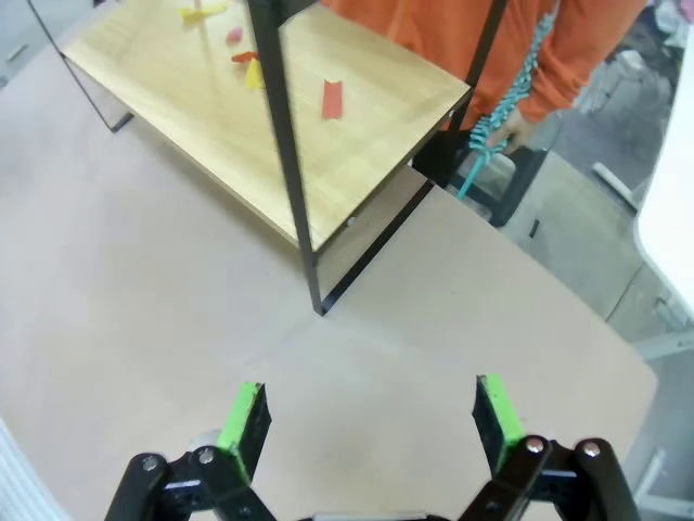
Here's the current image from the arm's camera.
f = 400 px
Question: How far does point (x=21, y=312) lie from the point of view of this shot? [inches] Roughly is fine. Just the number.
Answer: 17

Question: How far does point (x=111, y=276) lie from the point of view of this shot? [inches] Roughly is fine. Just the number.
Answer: 17

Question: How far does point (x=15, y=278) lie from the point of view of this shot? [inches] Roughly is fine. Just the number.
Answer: 18

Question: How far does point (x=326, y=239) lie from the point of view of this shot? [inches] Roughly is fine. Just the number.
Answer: 10

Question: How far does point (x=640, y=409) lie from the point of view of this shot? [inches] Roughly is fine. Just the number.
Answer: 13

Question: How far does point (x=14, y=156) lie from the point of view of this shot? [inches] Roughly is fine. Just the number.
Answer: 21

